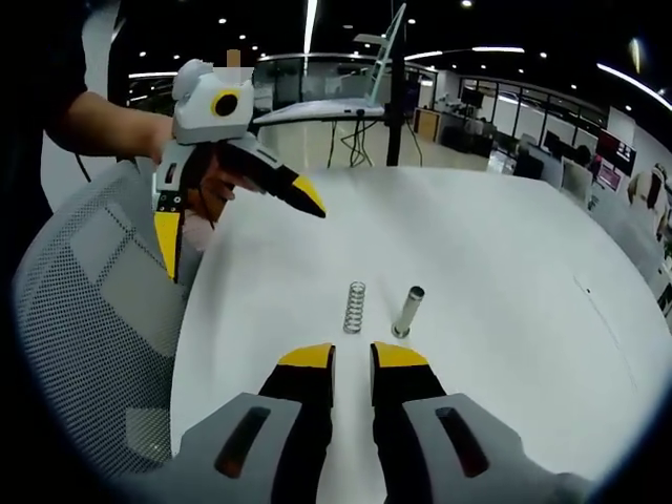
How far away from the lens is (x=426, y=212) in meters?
0.363

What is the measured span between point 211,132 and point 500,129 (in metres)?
6.002

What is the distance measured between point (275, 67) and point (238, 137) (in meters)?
5.612

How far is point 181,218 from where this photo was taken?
0.129 meters

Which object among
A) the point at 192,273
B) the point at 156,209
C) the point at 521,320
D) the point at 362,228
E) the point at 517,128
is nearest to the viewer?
the point at 156,209

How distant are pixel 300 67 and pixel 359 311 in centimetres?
565.6

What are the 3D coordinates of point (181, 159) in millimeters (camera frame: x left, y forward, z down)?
(140, 142, -77)

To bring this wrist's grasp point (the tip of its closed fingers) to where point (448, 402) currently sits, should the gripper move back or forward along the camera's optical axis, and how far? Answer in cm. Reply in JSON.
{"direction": "back", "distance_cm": 7.2}

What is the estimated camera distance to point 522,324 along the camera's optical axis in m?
0.181

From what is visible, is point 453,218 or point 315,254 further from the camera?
point 453,218

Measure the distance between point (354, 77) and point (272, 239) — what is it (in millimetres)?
5447

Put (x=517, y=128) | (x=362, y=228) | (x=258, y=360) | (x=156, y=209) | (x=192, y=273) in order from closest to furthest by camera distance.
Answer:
1. (x=156, y=209)
2. (x=258, y=360)
3. (x=192, y=273)
4. (x=362, y=228)
5. (x=517, y=128)

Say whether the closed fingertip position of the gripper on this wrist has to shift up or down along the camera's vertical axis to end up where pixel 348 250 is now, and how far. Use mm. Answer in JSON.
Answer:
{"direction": "up", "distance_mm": 59}

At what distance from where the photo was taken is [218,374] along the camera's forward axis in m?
0.145

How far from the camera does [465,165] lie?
10.448 feet

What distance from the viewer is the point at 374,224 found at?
326mm

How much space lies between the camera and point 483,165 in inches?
132.89

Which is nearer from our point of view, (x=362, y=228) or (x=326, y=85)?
(x=362, y=228)

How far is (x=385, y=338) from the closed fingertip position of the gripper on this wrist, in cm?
6.9

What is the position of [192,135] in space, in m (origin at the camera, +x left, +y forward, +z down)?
(0.134, 0.144, -0.099)

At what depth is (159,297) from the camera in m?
0.177

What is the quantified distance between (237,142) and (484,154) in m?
5.177

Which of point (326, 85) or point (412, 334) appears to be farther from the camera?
point (326, 85)

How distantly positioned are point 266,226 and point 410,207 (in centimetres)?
24.1

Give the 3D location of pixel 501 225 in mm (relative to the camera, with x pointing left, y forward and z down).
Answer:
(-296, 345, -44)

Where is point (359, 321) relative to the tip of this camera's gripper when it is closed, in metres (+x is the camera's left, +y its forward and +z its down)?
(-0.010, 0.070, 0.005)

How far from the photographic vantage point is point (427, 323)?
7.65 inches
